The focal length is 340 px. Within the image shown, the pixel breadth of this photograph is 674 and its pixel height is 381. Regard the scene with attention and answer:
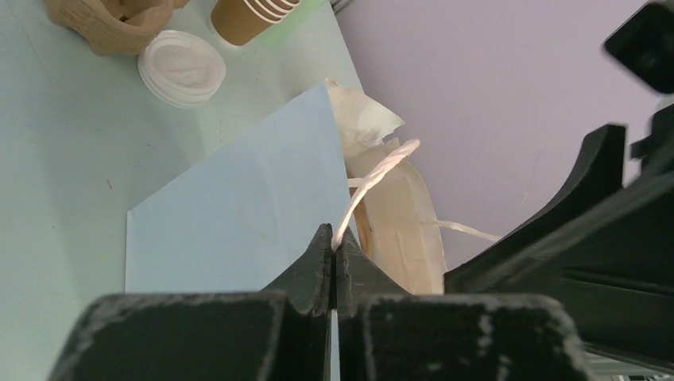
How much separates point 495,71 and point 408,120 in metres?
0.227

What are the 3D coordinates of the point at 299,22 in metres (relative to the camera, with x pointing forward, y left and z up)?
(0.602, 0.070, 0.300)

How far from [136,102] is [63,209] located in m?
0.148

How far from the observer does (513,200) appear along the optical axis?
2.525 feet

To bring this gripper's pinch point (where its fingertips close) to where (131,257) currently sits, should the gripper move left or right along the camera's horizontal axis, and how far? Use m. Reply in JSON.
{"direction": "left", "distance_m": 0.201}

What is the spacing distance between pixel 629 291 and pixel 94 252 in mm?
381

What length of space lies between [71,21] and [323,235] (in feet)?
1.200

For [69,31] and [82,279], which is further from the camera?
[69,31]

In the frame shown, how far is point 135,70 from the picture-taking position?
15.91 inches

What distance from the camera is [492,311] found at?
0.032 metres

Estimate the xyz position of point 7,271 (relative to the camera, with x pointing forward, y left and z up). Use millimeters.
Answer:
(265, 259, -63)

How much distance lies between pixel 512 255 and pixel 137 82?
43.2 centimetres

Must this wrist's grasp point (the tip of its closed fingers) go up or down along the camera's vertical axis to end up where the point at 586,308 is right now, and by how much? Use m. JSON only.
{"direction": "down", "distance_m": 0.021}

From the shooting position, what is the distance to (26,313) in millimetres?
266

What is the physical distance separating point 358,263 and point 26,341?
1.017ft

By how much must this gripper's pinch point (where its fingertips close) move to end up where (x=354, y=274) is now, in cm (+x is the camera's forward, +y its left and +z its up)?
(-5.9, -0.6, -0.4)

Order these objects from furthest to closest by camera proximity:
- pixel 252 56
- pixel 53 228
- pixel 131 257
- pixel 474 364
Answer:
pixel 252 56 → pixel 131 257 → pixel 53 228 → pixel 474 364

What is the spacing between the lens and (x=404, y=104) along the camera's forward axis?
88.7 cm

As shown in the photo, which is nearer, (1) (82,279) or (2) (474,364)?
(2) (474,364)

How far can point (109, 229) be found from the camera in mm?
328

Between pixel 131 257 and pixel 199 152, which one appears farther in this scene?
pixel 199 152

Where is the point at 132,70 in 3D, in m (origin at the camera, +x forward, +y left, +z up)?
(0.401, 0.244, 0.144)

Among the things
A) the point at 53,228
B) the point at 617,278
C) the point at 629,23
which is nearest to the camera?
the point at 617,278

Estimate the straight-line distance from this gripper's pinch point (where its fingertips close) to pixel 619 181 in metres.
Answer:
0.140

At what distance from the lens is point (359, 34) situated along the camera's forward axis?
93.1 centimetres

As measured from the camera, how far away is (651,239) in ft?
0.362

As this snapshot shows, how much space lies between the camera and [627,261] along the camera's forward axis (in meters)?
0.112
